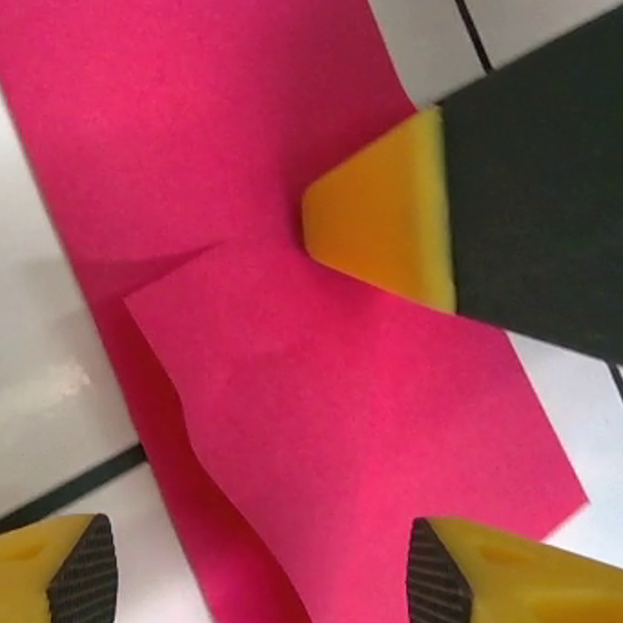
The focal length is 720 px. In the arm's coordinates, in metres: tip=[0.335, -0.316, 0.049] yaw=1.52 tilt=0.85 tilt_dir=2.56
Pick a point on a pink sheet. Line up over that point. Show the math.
Pink sheet: pixel (172, 13)
Spot straight below the gripper: (148, 526)
Error right in the image ≈ 0.000 m
Error up in the image ≈ 0.101 m
Image right, in the arm's axes = (cos(yaw), sin(yaw)) = (cos(1.52), sin(1.52)) = (0.051, 0.999)
Image up, in the arm's axes = (-sin(yaw), cos(yaw)) = (-0.999, 0.051)
Move = error right × image right + error up × image up = 0.000 × (0.051, 0.999) + 0.101 × (-0.999, 0.051) = (-0.101, 0.005) m
New position = tip + move = (0.335, -0.316) + (-0.101, 0.005) = (0.234, -0.311) m
Distance to move = √((-0.101)² + 0.005²) = 0.101 m
Lined up before the move (within 0.02 m)? 0.101 ≥ 0.02, so no
